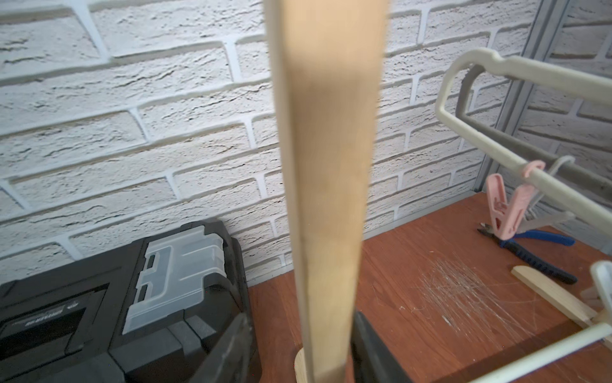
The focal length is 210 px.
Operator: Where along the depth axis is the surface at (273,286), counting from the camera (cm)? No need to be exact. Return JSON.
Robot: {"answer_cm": 45}
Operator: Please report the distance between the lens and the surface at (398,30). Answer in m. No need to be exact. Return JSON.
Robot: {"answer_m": 0.35}
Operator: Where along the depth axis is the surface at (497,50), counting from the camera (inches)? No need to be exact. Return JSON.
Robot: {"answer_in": 17}
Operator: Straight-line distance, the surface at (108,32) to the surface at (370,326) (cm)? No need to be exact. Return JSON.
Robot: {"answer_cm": 37}
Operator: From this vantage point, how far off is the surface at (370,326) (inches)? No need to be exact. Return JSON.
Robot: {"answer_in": 3}
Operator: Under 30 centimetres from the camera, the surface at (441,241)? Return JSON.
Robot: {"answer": false}
